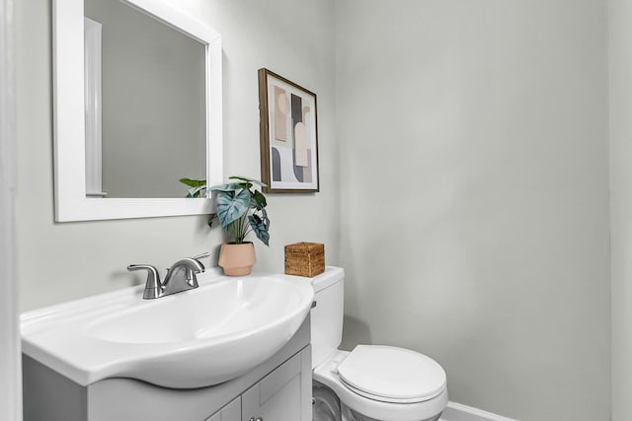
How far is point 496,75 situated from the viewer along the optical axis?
5.13 feet

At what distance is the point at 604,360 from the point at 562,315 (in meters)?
0.22

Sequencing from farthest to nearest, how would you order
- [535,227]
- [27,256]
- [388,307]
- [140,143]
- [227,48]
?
[388,307]
[535,227]
[227,48]
[140,143]
[27,256]

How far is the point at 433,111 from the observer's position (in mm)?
1698

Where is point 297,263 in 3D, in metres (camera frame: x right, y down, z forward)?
(-0.08, 0.22, 1.39)

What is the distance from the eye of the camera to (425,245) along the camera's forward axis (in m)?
1.73

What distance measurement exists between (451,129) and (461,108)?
0.11 meters

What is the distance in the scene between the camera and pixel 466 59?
1623mm

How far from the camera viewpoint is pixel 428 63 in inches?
67.2

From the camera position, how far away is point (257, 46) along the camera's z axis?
1369 millimetres

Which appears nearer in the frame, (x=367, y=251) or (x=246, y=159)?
(x=246, y=159)

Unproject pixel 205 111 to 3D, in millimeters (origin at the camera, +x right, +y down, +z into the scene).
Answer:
(-374, -336, 1146)

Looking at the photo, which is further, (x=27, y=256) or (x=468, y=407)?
(x=468, y=407)

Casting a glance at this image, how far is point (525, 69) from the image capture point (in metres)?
1.51

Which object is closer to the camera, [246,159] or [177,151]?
[177,151]

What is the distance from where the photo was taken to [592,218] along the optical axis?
4.62 feet

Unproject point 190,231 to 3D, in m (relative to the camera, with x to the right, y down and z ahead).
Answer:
(-0.40, 0.07, 1.08)

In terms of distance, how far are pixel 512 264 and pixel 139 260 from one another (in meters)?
1.53

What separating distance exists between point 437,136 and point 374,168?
1.19 ft

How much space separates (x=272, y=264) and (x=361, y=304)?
696 mm

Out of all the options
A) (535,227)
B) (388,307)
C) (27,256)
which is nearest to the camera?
(27,256)

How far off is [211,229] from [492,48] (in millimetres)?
1494

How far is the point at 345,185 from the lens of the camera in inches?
77.7
